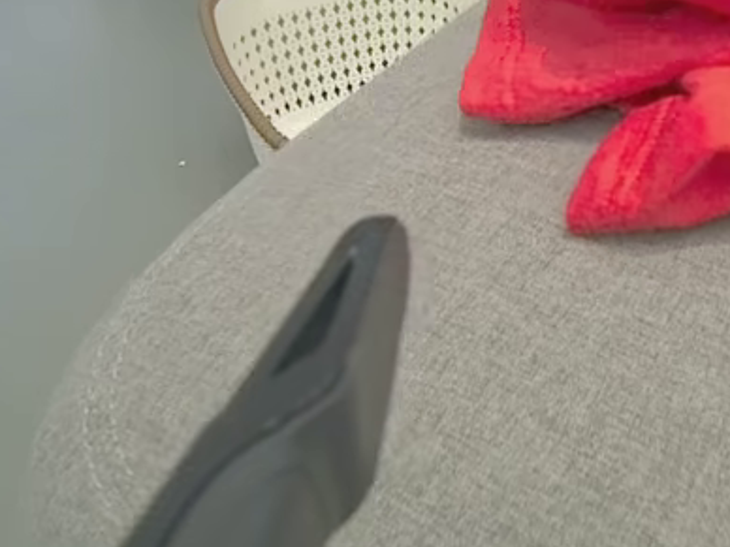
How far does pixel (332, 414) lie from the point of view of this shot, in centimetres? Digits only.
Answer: 8.5
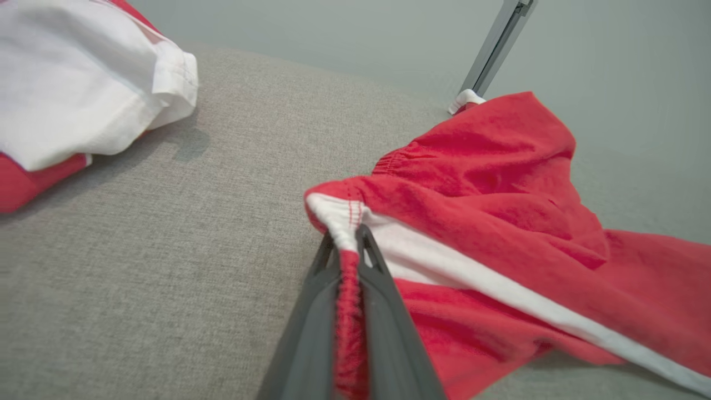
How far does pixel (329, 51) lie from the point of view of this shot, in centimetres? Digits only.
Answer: 58.1
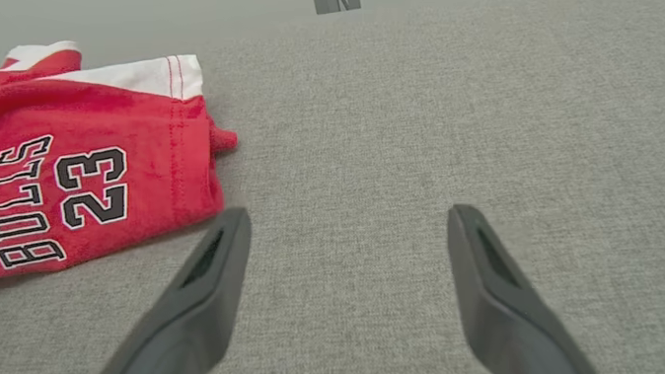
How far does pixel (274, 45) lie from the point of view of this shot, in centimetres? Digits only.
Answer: 35.2
